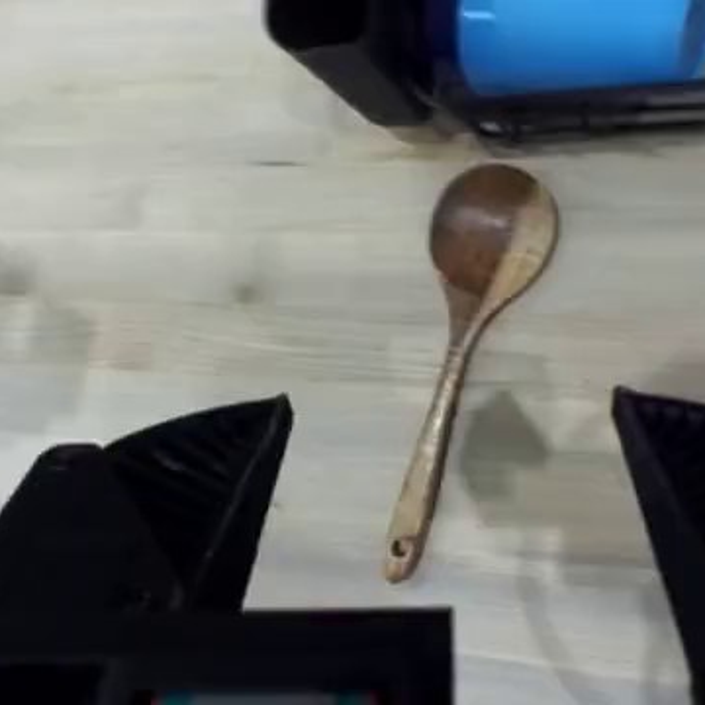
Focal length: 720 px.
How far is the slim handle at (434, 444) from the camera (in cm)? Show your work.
True size ~ 14.4 cm
Opposite edges: (393, 582), (467, 335)
Size in the image = sqrt((467 - 393)**2 + (582 - 335)**2) = 258 px
Depth = focal length * true size / size in the image = 720 * 14.4 / 258 = 40.2 cm
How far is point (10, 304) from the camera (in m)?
0.490
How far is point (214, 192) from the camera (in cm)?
46.1
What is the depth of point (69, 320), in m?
0.477
